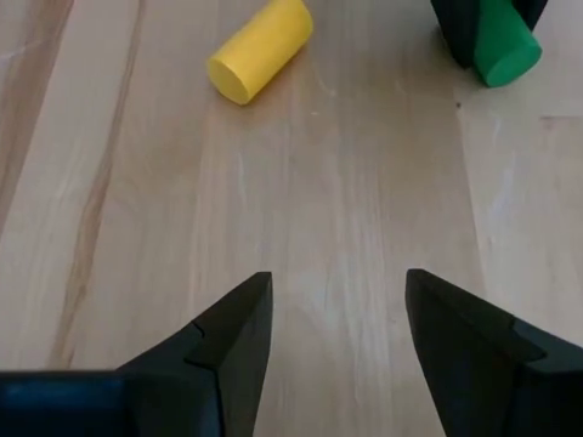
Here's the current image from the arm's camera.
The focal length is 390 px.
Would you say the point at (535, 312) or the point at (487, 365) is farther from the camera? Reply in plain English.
Checking the point at (535, 312) against the point at (487, 365), the farther from the camera turns out to be the point at (535, 312).
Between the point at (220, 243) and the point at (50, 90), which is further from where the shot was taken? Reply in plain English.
Comparing the point at (50, 90) with the point at (220, 243), the object at greater depth is the point at (50, 90).
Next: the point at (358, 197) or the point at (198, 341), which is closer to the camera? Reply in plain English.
Of the point at (198, 341) and the point at (358, 197), the one nearer the lens is the point at (198, 341).
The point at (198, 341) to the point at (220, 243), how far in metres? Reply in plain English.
In the real scene, the point at (198, 341) and the point at (220, 243) are separated by 0.129 m, point to point.
